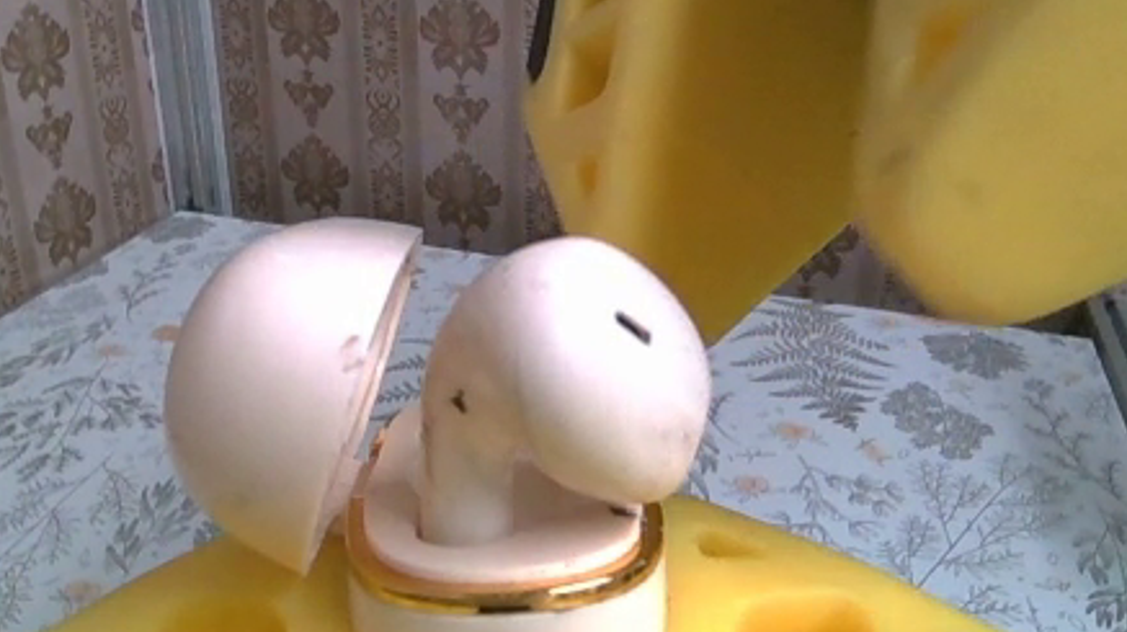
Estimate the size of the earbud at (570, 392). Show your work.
Physical span ≈ 1.8 cm
Opposite edges: (424, 392), (707, 392)
Span in pixels = 707 - 424 = 283 px
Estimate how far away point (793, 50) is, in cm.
11.4
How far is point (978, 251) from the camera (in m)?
0.066
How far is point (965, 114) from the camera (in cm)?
6.3
